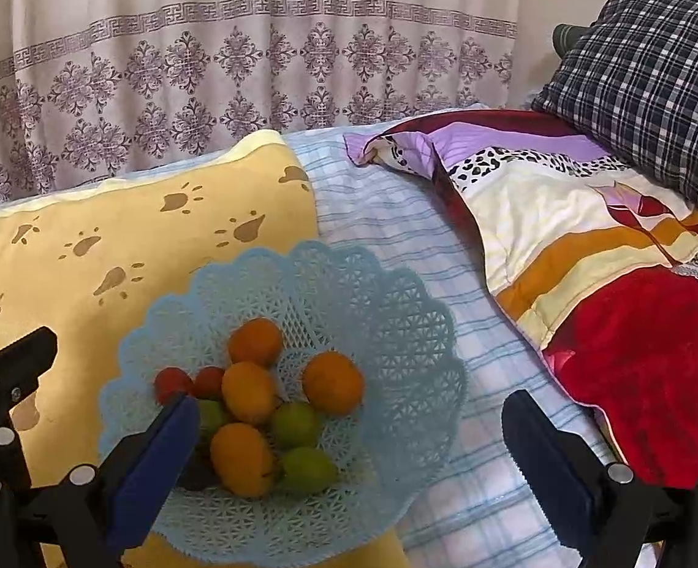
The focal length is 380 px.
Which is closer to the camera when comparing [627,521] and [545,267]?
[627,521]

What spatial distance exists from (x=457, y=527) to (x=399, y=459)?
5.2cm

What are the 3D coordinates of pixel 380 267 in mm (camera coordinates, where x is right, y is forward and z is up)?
(21, 246, 11)

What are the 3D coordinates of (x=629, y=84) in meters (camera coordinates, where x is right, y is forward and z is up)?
(0.375, 0.347, 0.269)

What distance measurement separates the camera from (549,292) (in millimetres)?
257

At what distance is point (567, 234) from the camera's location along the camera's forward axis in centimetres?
27.5

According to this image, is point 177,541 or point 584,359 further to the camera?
point 584,359

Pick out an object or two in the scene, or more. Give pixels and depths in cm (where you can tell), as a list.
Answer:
- blue checked sheet (481, 508): 17.1 cm
- light blue lattice basket (401, 330): 23.1 cm
- dark plaid pillow (683, 91)
- patterned curtain (205, 60): 70.3 cm

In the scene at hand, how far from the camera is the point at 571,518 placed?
60mm

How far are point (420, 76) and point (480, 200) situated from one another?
75.4cm

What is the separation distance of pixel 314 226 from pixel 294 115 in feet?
1.993

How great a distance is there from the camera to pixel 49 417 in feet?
0.690

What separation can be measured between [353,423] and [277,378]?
0.205ft

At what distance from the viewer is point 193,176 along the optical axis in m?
0.481

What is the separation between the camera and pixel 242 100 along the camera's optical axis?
764mm

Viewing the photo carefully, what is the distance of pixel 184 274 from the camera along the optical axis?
33.3 centimetres

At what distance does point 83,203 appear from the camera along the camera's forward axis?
449 mm

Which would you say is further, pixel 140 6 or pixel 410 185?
pixel 140 6
